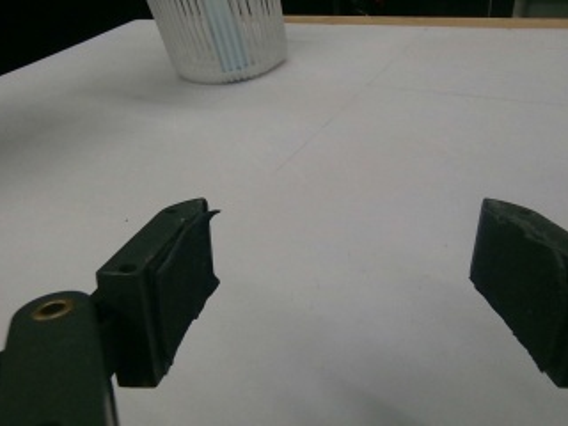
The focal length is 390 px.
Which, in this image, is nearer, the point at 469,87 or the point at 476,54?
the point at 469,87

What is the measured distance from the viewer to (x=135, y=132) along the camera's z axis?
33.1 cm

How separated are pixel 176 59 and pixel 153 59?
11.5cm

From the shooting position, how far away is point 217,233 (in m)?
0.21

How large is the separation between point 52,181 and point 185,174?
0.345 feet

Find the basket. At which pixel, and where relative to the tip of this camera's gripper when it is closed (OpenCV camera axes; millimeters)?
[220,41], offset (-72, -157, 232)

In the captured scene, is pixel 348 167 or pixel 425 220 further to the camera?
pixel 348 167

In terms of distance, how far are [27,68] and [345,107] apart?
47.5 centimetres

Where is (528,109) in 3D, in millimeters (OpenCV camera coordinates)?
(165, -70, 248)

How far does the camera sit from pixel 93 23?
0.77 metres

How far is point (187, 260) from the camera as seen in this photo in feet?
0.28

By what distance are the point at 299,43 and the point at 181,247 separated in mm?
402

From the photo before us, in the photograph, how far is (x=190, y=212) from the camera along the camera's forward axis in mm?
90

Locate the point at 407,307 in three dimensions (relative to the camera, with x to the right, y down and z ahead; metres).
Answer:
(0.052, 0.040, 0.158)

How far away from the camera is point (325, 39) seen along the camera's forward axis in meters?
0.42

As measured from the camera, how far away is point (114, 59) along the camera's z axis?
509 millimetres

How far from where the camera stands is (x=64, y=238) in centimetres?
23.8
